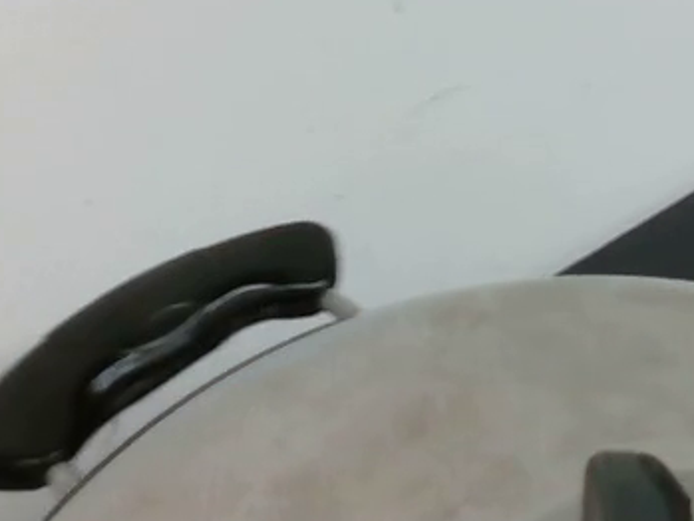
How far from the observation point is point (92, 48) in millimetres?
308

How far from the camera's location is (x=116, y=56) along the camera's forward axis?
1.032 feet

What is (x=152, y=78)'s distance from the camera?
324 millimetres

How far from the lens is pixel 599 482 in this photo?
0.343ft
